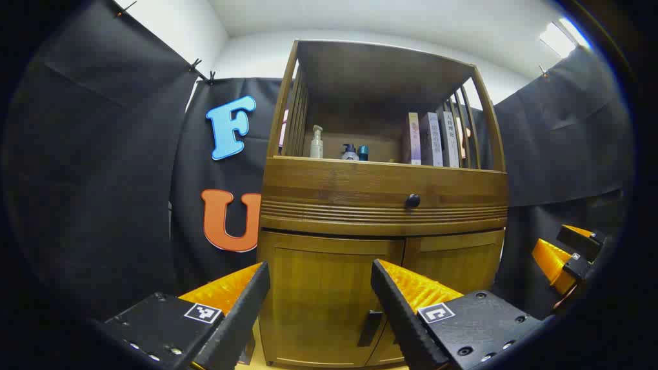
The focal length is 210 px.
- distance camera to the small round dark knob located at 413,200: 34.3 cm
- distance camera to the brown wooden double-door shoe cabinet located at 383,209: 35.2 cm
- distance camera to the pale pump bottle located at 317,143: 68.5 cm
- distance camera to pixel 266,221: 33.8 cm
- distance camera to pixel 182,90: 64.7 cm
- distance camera to pixel 362,184: 35.9 cm
